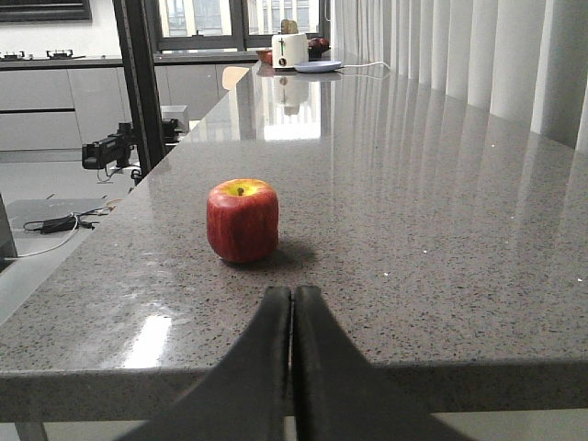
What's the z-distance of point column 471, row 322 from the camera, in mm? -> Approximately 316 mm
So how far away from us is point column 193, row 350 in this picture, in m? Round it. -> Approximately 0.30 m
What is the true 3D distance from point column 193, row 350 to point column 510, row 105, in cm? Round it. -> Approximately 81 cm
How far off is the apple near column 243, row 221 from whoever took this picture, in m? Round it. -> Approximately 0.38 m
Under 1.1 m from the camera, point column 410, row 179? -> Yes
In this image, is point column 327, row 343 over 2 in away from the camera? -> Yes
